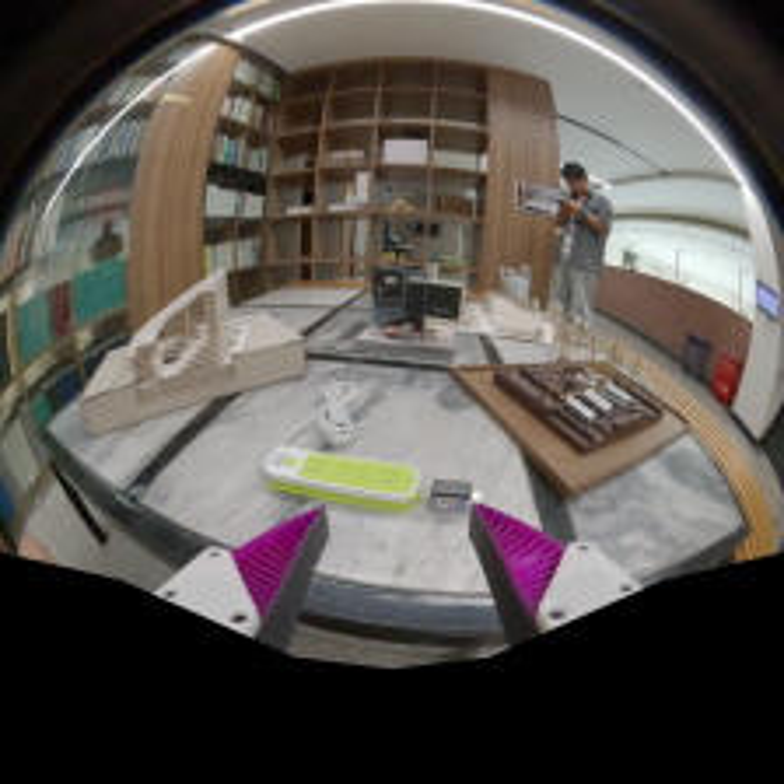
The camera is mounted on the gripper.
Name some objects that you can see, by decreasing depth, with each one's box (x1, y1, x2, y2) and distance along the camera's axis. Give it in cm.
1. open magazine: [514, 178, 564, 217], 221.2 cm
2. white architectural model: [80, 270, 304, 434], 51.6 cm
3. brown architectural model: [494, 360, 665, 455], 51.6 cm
4. brown wooden board: [452, 364, 690, 497], 40.3 cm
5. green white power strip: [266, 448, 420, 511], 36.4 cm

